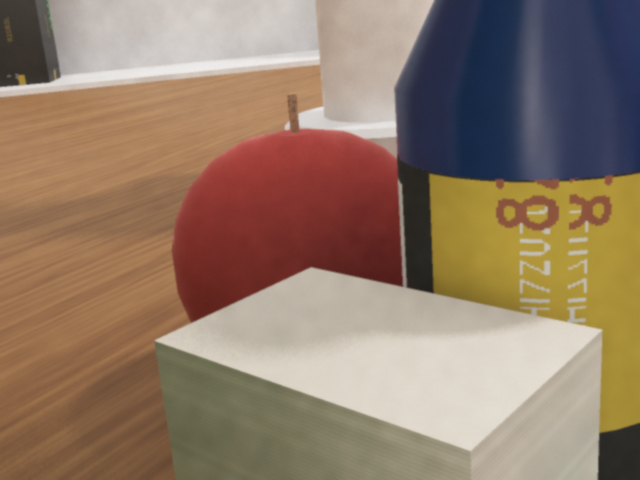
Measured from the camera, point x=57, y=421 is 21 centimetres away.
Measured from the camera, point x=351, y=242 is 19 centimetres away.
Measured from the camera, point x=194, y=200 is 20 centimetres away.
